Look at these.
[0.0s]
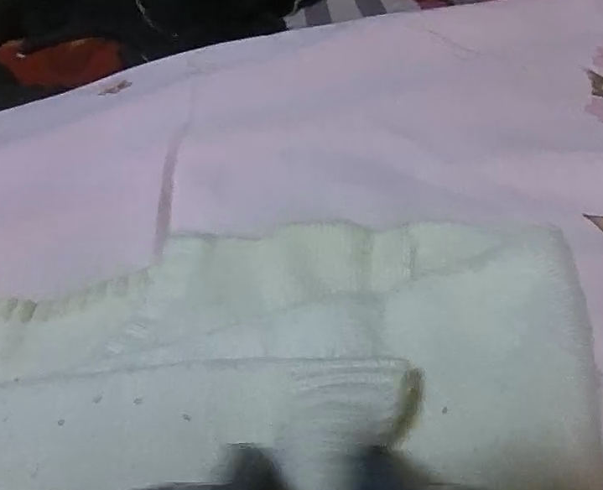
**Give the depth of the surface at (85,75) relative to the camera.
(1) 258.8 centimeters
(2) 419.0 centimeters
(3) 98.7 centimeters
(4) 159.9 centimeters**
3

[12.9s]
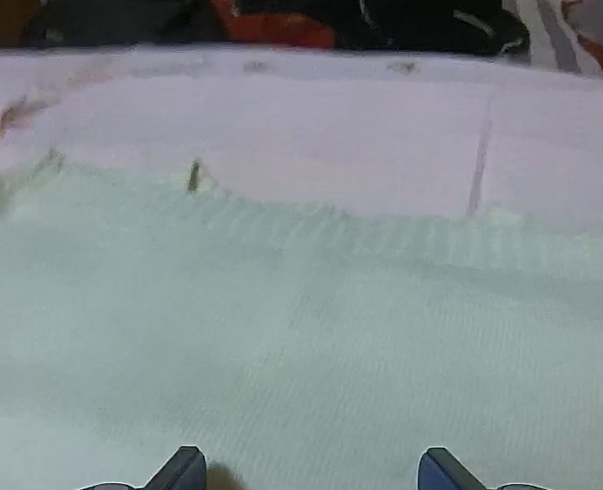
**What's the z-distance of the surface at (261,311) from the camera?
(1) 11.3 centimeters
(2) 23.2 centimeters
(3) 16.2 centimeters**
2

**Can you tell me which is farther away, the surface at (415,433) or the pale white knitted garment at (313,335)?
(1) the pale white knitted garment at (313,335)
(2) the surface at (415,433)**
1

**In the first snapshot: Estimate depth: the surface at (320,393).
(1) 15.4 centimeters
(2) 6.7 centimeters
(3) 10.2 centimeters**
1

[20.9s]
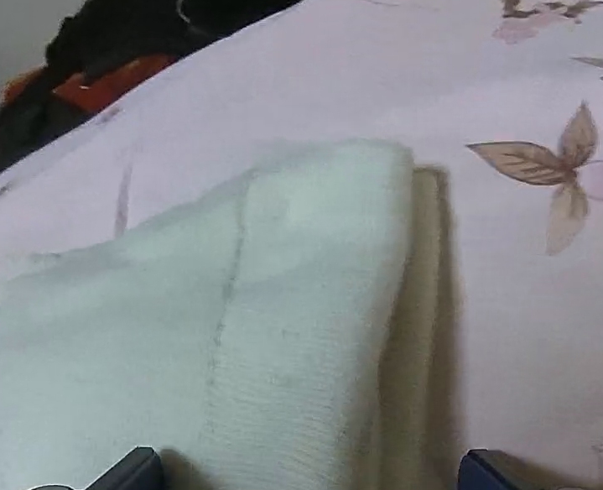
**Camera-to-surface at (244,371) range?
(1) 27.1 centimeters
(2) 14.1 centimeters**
2

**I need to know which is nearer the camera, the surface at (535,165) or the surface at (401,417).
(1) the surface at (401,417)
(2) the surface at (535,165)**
1

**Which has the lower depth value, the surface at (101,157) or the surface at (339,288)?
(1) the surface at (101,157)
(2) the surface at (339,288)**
2

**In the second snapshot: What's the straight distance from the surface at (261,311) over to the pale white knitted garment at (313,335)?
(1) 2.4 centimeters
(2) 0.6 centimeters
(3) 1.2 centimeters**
1

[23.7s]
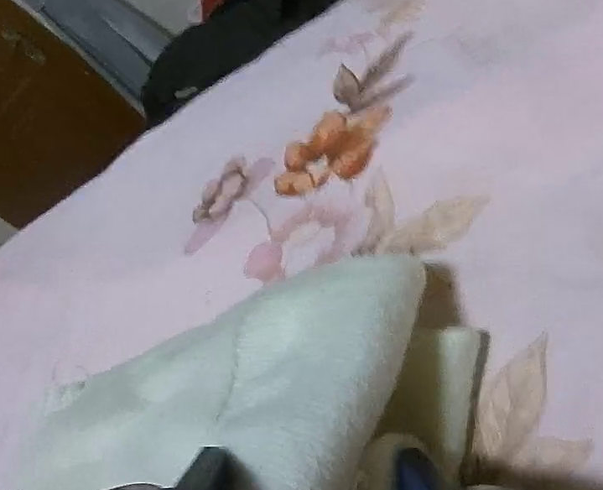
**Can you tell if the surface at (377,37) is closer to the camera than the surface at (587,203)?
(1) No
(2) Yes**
1

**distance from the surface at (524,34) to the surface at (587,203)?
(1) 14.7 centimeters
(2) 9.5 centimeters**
2

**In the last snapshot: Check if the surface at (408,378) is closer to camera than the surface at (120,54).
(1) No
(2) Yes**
2

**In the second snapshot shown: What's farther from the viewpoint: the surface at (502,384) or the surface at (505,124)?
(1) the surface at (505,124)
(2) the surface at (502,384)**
1

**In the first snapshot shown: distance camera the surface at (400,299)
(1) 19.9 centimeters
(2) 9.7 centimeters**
1

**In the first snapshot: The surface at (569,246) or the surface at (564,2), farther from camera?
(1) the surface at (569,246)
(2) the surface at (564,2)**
2

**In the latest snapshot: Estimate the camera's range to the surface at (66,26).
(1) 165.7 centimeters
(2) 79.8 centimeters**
1

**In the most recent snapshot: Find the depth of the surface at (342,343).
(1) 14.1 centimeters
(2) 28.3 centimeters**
1

